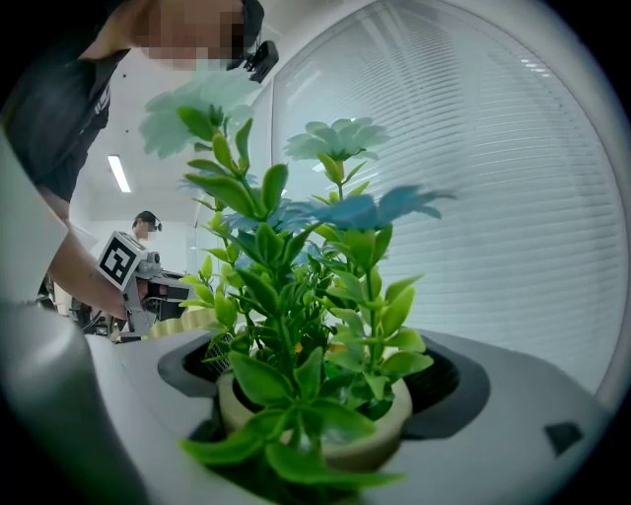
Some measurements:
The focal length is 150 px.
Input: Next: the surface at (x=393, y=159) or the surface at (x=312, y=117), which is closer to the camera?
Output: the surface at (x=393, y=159)
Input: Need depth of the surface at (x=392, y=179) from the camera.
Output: 30.1 centimeters
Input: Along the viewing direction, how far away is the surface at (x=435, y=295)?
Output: 25.2 centimeters
